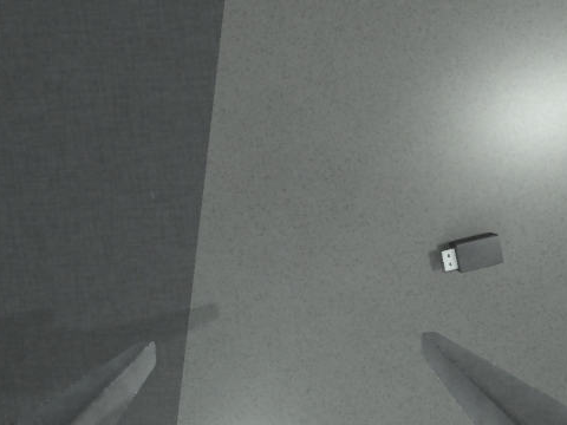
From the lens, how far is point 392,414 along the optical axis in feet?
0.81

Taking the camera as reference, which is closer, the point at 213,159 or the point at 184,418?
the point at 213,159

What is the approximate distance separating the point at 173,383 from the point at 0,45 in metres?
0.26

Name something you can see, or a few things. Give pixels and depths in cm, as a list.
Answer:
- plug (473, 253): 22.2 cm

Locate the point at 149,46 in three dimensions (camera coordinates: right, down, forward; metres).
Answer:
(-0.088, -0.109, 0.222)

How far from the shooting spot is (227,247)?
235 mm

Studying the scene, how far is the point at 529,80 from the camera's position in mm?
219

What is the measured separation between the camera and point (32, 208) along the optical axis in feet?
0.77

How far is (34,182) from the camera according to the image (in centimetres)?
23.3

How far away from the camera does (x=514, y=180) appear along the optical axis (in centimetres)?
22.6

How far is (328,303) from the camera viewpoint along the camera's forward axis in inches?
9.37

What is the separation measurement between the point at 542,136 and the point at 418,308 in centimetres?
14.4

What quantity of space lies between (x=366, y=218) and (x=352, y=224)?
11mm

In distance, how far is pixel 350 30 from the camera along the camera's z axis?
218mm

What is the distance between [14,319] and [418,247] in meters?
0.29

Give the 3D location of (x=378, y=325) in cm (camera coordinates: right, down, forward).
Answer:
(6.8, 8.1, 23.9)
